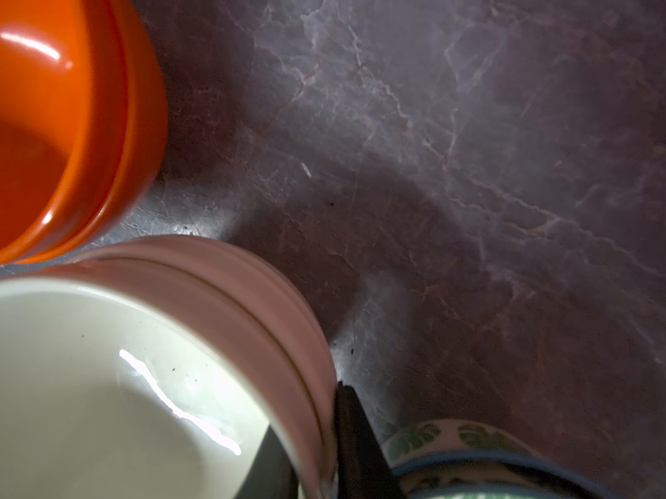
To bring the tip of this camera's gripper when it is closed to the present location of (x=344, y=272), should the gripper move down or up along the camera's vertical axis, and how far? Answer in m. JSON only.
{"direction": "up", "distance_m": 0.038}

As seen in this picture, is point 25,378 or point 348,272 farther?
point 348,272

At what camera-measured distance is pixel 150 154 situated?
3.85 inches

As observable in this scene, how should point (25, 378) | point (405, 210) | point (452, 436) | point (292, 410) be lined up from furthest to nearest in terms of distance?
point (405, 210) → point (452, 436) → point (25, 378) → point (292, 410)

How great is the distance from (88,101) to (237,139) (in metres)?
0.069

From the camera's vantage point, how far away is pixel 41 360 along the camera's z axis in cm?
8.4

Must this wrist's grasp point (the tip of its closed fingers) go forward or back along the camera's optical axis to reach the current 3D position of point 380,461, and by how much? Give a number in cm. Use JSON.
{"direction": "back", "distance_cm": 3.0}

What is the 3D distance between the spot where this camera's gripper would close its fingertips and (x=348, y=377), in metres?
0.061

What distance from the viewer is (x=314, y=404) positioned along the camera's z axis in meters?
0.072

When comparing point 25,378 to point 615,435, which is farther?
point 615,435

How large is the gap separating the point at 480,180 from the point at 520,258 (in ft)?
0.126

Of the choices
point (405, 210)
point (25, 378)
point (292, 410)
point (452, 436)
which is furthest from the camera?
point (405, 210)

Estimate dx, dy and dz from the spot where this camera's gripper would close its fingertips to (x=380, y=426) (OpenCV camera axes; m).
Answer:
(0.031, 0.041, 0.060)

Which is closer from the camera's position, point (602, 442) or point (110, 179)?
point (110, 179)

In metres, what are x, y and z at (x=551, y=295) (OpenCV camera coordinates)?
(0.100, 0.020, 0.136)

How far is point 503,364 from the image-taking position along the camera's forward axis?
144 mm

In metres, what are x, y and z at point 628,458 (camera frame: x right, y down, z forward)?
(0.142, 0.094, 0.146)

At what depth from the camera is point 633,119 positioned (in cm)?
12.2

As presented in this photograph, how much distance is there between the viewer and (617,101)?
0.121 metres

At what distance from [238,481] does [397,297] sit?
99mm

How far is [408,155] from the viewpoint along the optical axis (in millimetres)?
131

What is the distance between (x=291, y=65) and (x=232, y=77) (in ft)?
0.097

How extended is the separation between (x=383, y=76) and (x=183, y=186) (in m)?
0.111

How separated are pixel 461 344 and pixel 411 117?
105 millimetres

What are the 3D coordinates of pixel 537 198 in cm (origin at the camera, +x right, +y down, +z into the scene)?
(9.0, -2.1, 13.0)

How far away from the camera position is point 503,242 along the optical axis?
0.134m

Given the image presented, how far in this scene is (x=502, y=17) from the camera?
0.390 ft
